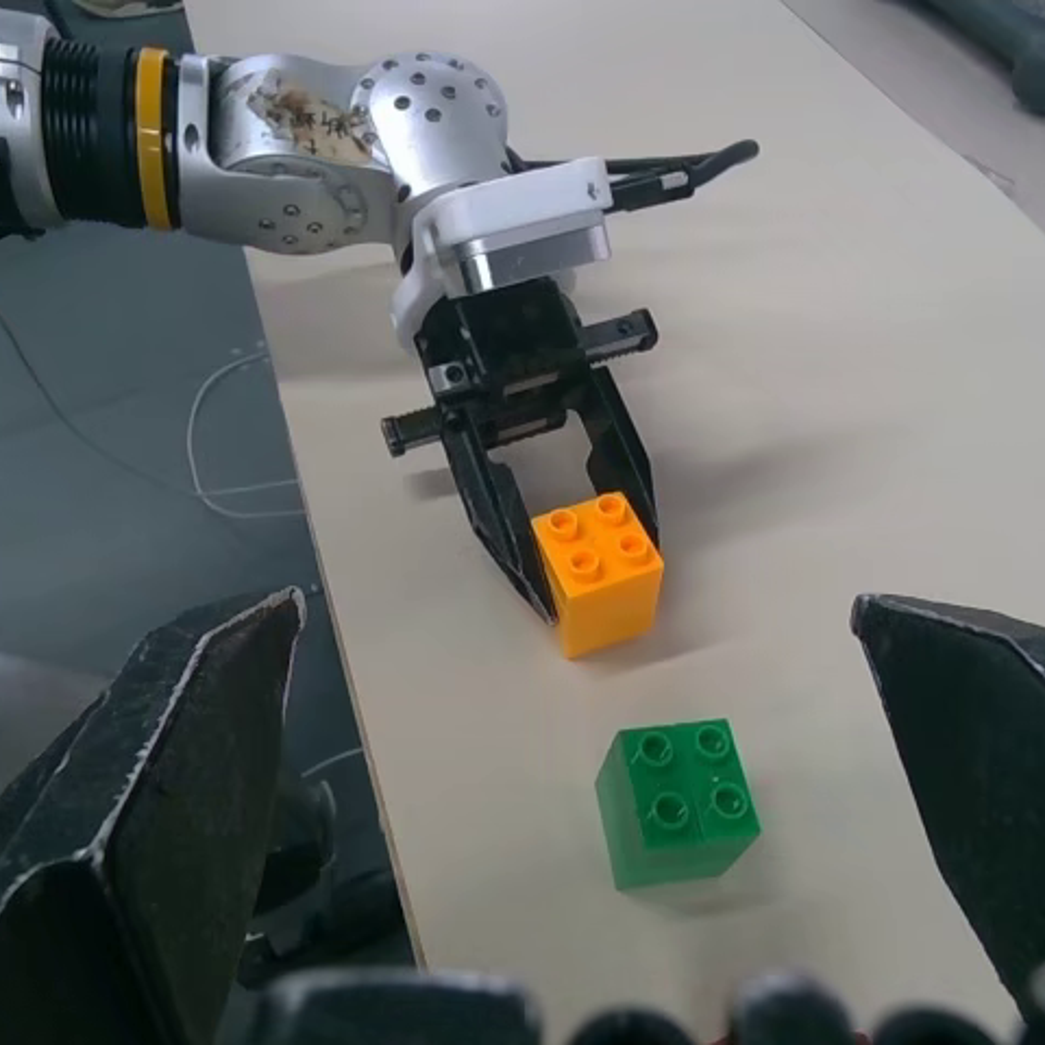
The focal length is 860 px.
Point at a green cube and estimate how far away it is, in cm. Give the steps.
Position in the image: (678, 804)
Endpoints: (666, 726), (688, 879)
Apparent size = √((688 − 666)² + (879 − 726)²) = 155 px
Actual size ≈ 4.2 cm
Depth = focal length × actual size ÷ apparent size = 860 × 4.2 ÷ 155 = 23.3 cm
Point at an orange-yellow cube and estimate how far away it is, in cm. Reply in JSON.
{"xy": [604, 567], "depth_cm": 25.1}
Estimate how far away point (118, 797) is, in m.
0.060
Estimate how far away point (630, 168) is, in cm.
30.5
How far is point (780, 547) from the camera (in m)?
0.302
